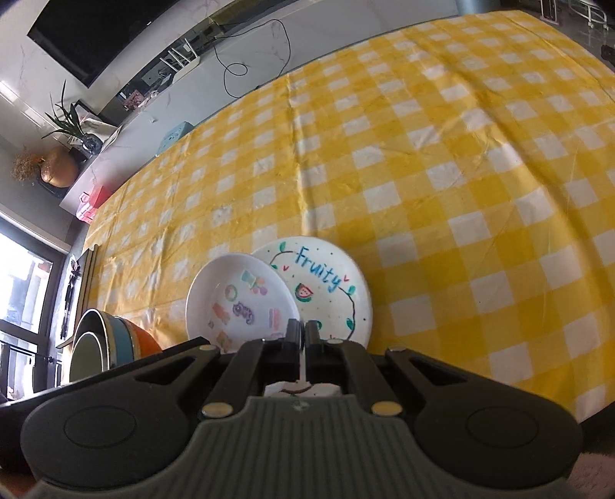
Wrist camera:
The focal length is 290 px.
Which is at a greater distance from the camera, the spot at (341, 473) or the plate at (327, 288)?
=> the plate at (327, 288)
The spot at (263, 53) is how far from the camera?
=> about 1175 mm
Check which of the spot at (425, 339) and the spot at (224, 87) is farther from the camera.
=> the spot at (224, 87)
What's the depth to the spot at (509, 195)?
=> about 193 mm
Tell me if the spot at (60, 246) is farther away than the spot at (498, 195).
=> yes
